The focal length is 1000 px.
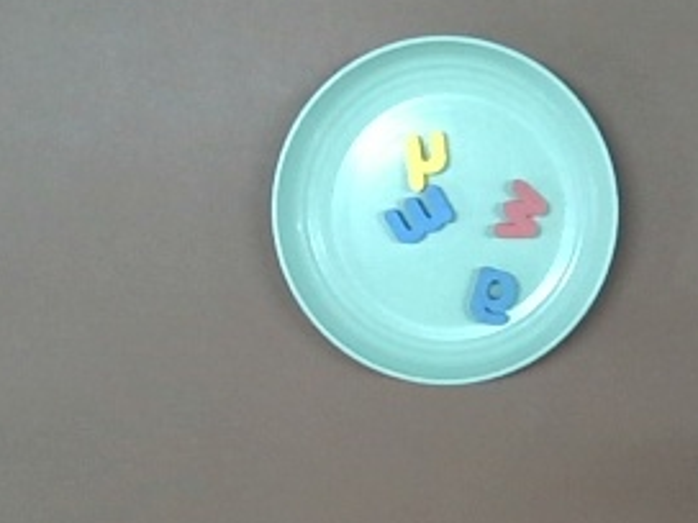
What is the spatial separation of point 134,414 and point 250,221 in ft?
0.475

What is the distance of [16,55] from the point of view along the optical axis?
2.087ft

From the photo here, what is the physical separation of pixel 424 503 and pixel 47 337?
259 mm

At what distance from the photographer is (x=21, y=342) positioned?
65.3cm

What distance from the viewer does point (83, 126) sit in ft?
2.076

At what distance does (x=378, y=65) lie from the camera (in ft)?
1.905

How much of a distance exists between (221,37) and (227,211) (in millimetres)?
102

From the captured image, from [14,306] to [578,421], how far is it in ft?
1.181

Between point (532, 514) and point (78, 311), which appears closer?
point (532, 514)

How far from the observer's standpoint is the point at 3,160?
0.644 metres

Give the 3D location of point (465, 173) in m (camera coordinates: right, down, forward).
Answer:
(0.070, -0.052, 0.590)

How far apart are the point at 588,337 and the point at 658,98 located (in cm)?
14.6

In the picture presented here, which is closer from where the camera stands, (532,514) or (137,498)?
(532,514)

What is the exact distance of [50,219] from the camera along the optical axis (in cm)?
64.2

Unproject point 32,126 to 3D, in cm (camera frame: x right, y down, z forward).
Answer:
(-18.9, -8.0, 63.9)

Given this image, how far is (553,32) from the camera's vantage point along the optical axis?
57.9cm

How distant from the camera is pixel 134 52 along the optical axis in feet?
2.045

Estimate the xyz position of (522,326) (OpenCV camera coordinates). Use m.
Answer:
(0.104, 0.039, 0.585)

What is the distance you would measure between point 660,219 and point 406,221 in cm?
15.1

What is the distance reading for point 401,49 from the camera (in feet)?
1.884

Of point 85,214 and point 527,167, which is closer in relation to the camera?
point 527,167
